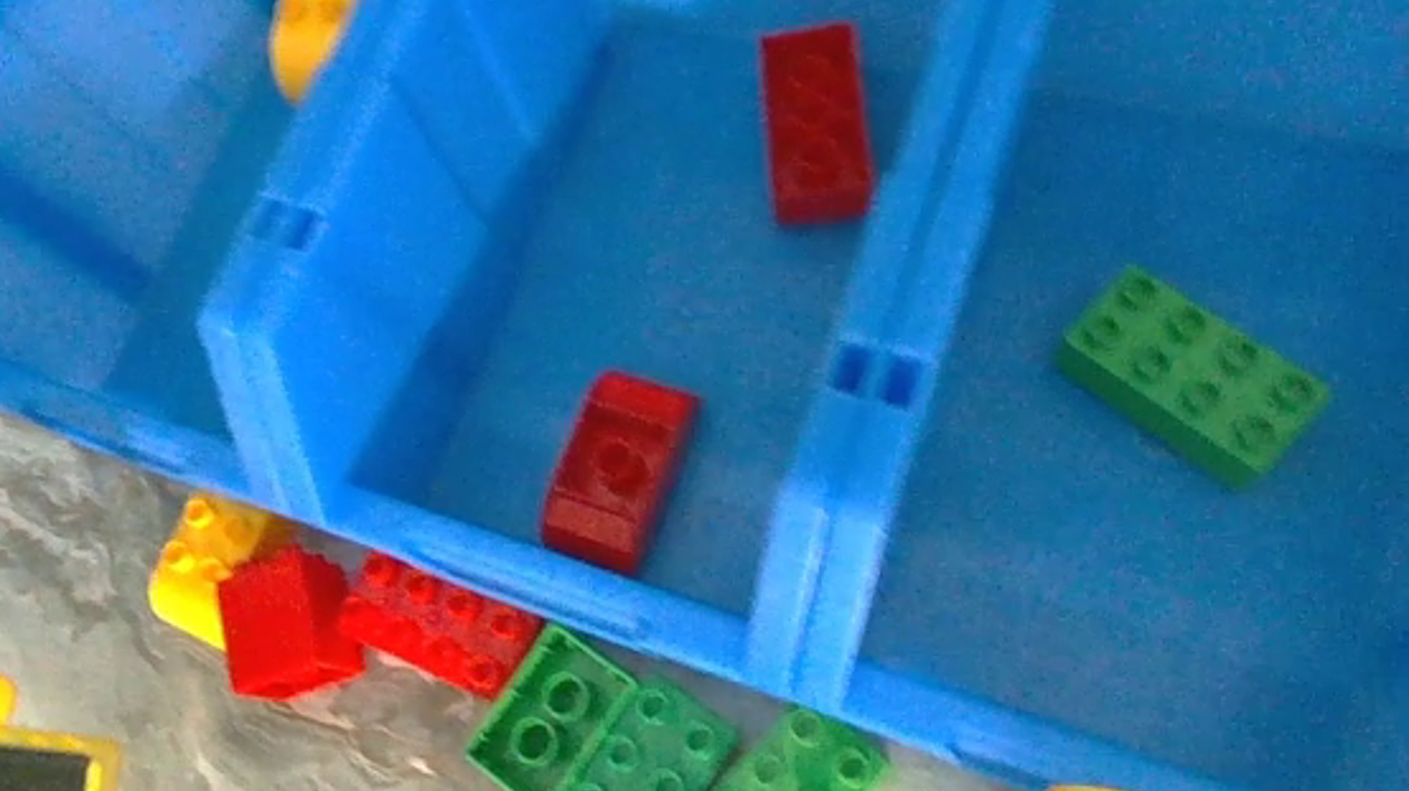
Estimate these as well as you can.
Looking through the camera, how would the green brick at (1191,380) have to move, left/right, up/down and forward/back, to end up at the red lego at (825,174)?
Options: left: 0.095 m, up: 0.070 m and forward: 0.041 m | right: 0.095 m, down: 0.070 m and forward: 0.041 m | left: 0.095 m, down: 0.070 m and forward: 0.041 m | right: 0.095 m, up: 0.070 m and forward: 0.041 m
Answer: left: 0.095 m, up: 0.070 m and forward: 0.041 m
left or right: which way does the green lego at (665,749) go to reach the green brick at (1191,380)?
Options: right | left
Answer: right
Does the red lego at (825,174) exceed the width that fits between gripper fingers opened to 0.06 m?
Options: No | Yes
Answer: No
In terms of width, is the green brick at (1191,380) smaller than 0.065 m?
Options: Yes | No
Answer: Yes
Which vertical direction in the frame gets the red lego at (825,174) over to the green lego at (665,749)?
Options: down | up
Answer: down
